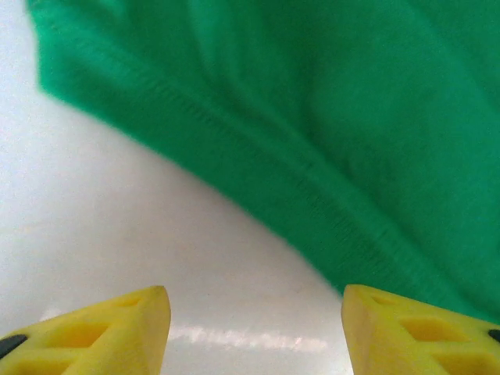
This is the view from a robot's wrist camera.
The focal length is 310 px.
(1) How far is the t-shirt at 351,117 in front of your fingers, counting only the direction they point? Roughly is fine. Tell me briefly.
Solution: About 46 millimeters.
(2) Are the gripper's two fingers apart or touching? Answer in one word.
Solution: Apart
(3) left or right to line up w/ the t-shirt at 351,117? Tell me briefly.
Solution: From what I can see, right.
(4) camera view, up or down, to get the fingers pointed at the t-shirt at 351,117
Tell me briefly.
Solution: Direction: up.
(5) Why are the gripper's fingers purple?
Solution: The gripper's fingers aren't purple; they are yellow.
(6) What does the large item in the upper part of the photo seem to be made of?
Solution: Soft fabric
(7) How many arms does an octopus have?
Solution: Eight arms
